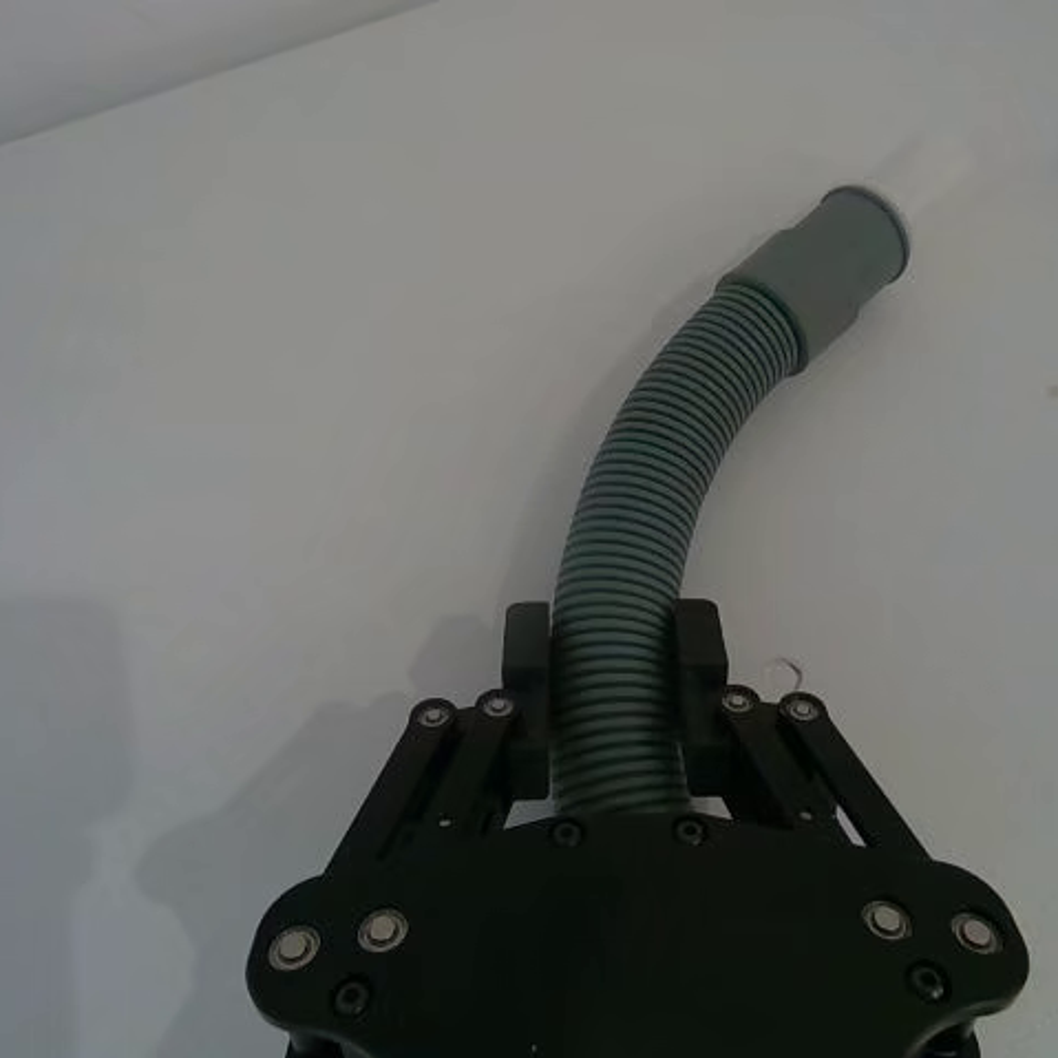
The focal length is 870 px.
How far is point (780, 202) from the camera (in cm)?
20.6
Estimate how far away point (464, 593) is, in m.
0.166
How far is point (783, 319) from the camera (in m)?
0.173
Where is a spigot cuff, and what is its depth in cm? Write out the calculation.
Pixel: (836, 246)
Opposite edges: (791, 227), (860, 308)
Apparent size = sqrt((860 - 791)**2 + (308 - 227)**2) = 106 px
Real size ~ 2.3 cm
Distance from the camera = focal length * real size / apparent size = 870 * 2.3 / 106 = 18.9 cm
